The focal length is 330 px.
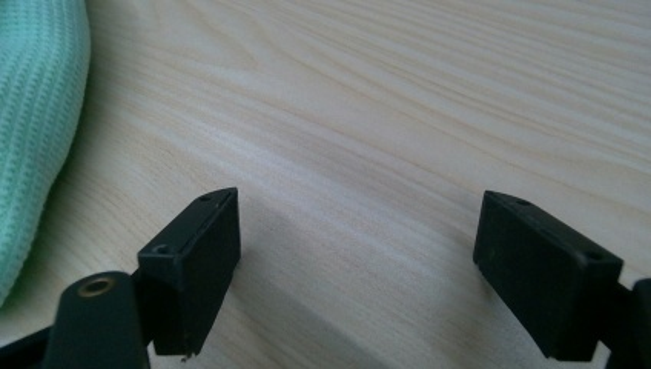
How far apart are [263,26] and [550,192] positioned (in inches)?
5.56

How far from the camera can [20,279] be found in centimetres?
10.1

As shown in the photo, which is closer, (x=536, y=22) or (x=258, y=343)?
(x=258, y=343)

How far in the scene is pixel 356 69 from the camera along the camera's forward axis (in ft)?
0.478

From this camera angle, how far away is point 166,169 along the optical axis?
0.120 metres

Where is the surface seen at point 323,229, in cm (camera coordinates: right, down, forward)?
(-0.1, 1.5, 10.9)

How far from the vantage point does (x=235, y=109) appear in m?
0.134

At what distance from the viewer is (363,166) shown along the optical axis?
0.121 metres

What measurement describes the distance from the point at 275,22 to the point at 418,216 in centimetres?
11.6

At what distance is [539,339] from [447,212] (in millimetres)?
48

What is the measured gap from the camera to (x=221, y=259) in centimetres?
7.5

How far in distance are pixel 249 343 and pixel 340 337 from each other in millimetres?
25

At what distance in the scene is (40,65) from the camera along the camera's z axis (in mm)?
114

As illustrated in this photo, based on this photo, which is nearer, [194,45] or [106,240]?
[106,240]

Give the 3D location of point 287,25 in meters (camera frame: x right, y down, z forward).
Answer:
(-0.018, -0.077, 0.161)

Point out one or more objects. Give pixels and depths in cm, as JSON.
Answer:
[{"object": "green cloth", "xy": [34, 116], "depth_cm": 10.6}]

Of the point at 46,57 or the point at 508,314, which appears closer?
the point at 508,314

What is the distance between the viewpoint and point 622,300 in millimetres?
60
